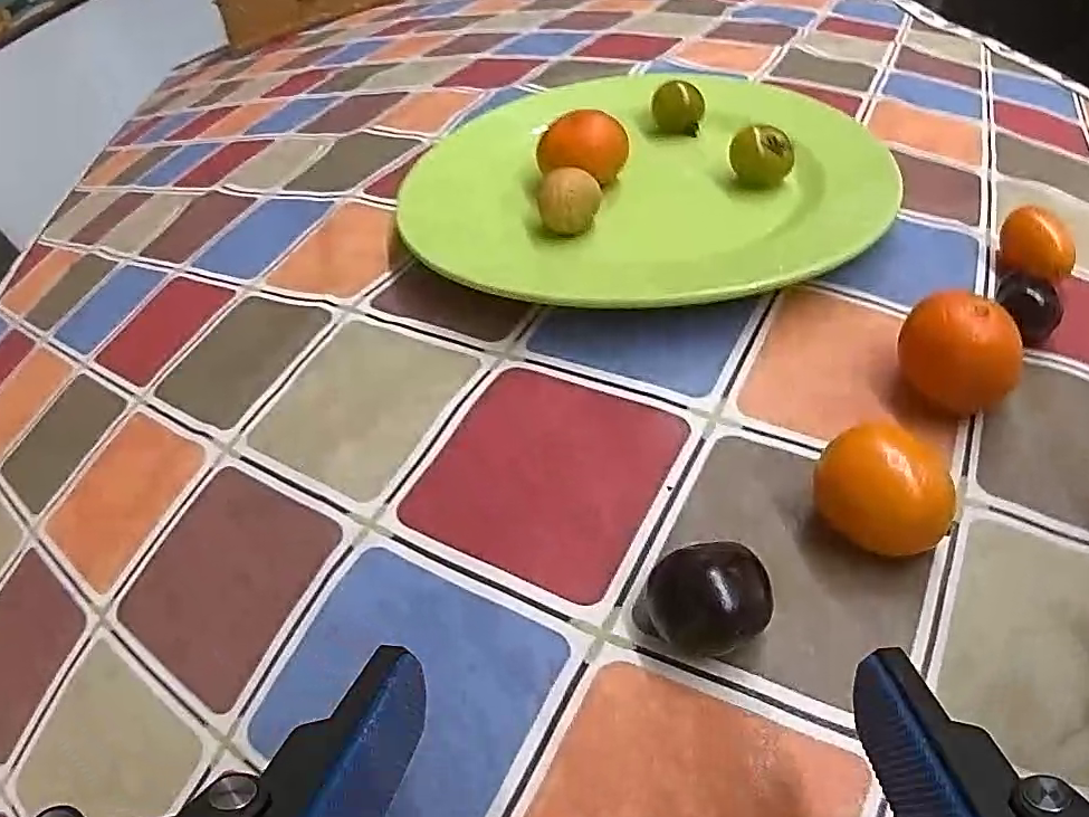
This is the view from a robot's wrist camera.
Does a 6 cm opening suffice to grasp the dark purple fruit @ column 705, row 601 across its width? Yes.
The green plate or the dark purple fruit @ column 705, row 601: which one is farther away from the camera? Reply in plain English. The green plate is the farther one.
